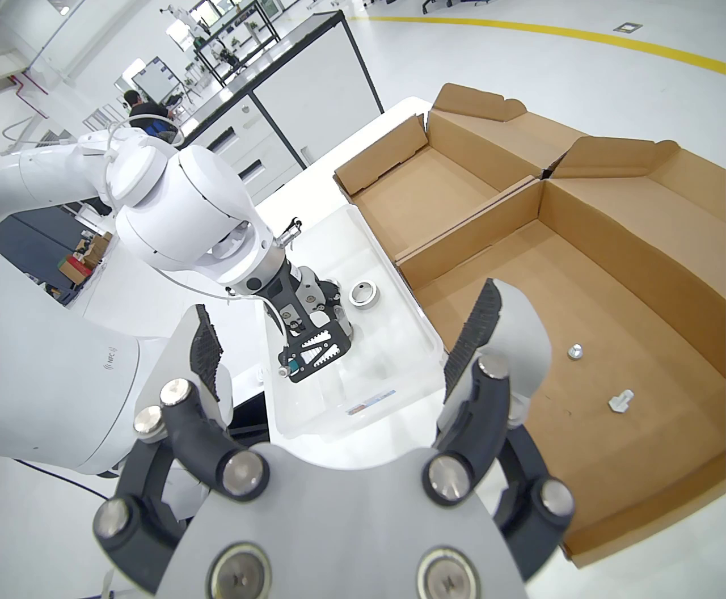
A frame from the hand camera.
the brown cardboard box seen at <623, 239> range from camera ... 0.256 m
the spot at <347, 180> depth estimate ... 0.588 m
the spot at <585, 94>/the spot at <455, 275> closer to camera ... the spot at <455, 275>
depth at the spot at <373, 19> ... 3.860 m
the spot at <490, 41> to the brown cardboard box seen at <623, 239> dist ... 2.783 m
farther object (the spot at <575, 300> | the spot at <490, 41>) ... the spot at <490, 41>
